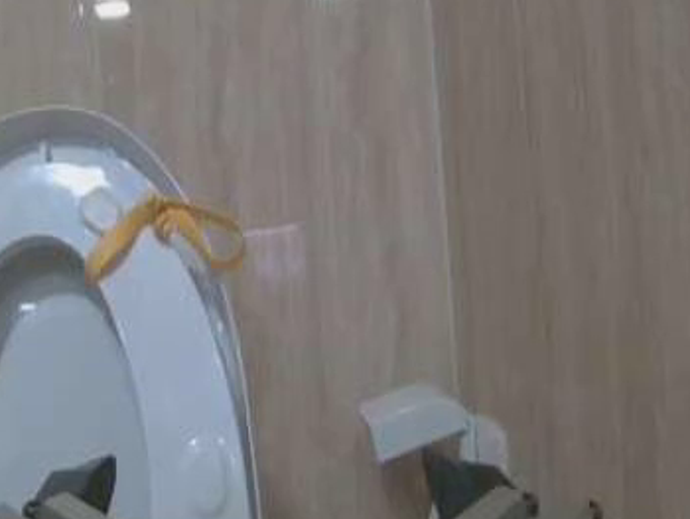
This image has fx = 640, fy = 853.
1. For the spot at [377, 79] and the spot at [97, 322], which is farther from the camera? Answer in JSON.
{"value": "spot at [377, 79]"}
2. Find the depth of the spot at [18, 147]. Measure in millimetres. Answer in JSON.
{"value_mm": 572}
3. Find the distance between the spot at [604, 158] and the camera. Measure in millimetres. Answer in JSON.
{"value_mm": 544}
